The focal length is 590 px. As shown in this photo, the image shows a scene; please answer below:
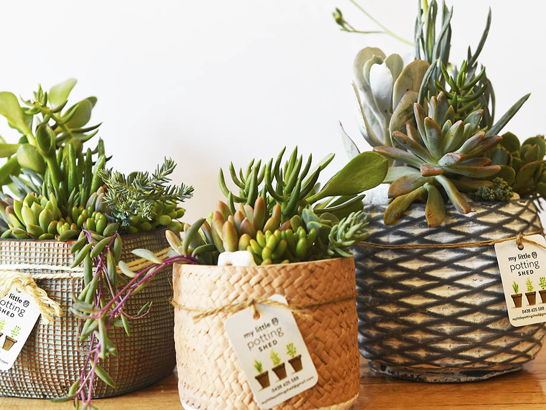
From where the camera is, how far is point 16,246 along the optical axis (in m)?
0.76

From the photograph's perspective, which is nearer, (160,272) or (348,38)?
(160,272)

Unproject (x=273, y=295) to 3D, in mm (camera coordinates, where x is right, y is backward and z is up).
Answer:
(1, -626, -95)

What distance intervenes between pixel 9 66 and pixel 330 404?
2.66 ft

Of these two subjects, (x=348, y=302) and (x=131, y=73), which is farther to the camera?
(x=131, y=73)

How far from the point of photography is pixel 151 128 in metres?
1.06

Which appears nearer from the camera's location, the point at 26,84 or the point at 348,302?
the point at 348,302

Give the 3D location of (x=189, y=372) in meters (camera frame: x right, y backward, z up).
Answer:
(-0.09, -0.67, -0.19)

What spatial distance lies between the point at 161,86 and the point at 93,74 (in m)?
0.12

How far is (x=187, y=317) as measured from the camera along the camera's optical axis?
668mm

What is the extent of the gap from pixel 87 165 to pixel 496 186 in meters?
0.56

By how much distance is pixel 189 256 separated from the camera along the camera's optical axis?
0.68 metres

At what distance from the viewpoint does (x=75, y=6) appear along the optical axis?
3.43ft

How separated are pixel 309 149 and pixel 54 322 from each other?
524mm

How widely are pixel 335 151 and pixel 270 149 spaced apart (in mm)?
116

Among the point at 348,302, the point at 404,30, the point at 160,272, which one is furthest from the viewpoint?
the point at 404,30

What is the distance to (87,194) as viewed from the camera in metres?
0.81

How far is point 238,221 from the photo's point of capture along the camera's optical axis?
0.67 metres

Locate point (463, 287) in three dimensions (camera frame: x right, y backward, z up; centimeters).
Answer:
(24, -74, -10)

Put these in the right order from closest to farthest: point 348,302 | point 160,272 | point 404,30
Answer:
1. point 348,302
2. point 160,272
3. point 404,30

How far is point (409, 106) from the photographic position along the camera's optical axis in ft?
2.54

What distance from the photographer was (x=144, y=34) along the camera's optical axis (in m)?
1.05

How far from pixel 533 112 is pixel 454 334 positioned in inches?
20.1
